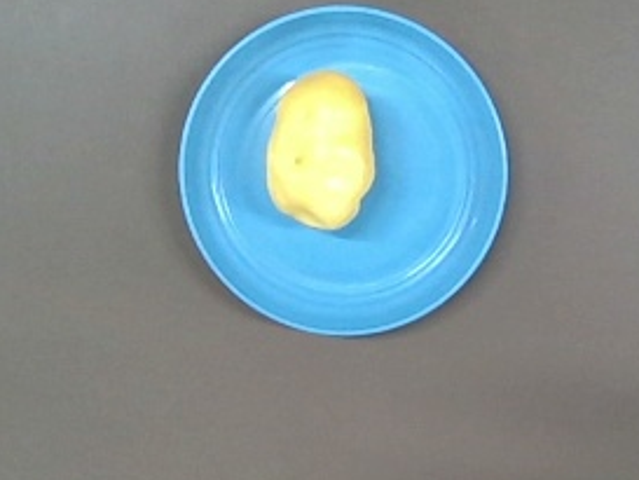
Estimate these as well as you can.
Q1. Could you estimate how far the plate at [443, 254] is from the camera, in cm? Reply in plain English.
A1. Measured from the camera, the plate at [443, 254] is 56.3 cm away.

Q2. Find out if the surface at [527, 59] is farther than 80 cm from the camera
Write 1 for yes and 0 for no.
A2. 0

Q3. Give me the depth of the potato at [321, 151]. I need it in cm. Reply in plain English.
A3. In camera coordinates, the potato at [321, 151] has a depth of 51.8 cm.

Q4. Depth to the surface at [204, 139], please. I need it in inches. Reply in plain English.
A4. From the lens, the surface at [204, 139] is about 22.1 in away.

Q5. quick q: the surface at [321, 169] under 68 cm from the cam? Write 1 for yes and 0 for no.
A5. 1

